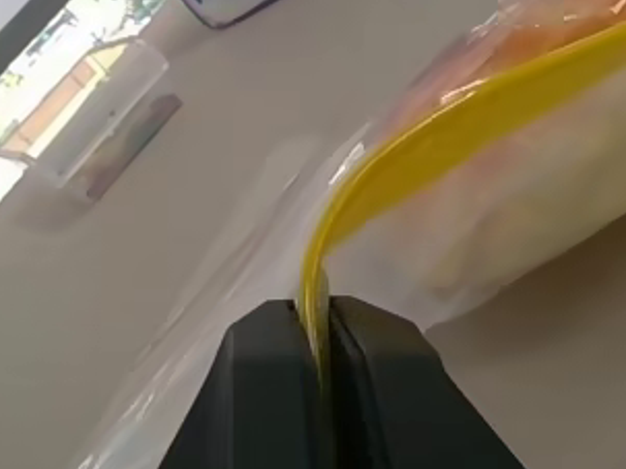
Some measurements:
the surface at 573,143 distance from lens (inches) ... 5.9
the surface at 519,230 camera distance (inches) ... 6.0
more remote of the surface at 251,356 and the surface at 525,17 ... surface at 525,17
